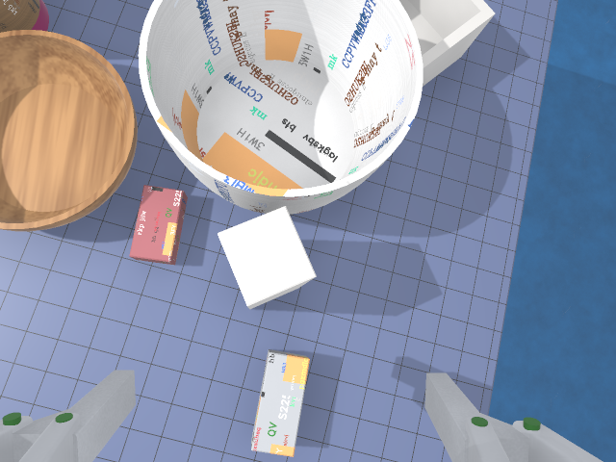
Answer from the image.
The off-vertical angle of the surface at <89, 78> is 36°.
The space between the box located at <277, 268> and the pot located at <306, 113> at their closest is 0.5 cm.
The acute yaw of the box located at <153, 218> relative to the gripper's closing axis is 83°.
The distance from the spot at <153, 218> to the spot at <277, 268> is 12.2 cm.
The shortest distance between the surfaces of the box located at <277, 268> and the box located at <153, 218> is 3.6 cm.
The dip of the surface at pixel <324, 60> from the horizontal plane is 76°.
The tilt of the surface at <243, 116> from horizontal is 0°.
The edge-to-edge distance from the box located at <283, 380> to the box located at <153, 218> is 8.9 cm.
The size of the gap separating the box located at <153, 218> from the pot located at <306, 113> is 1.5 cm.
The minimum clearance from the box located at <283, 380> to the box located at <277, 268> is 3.1 cm.
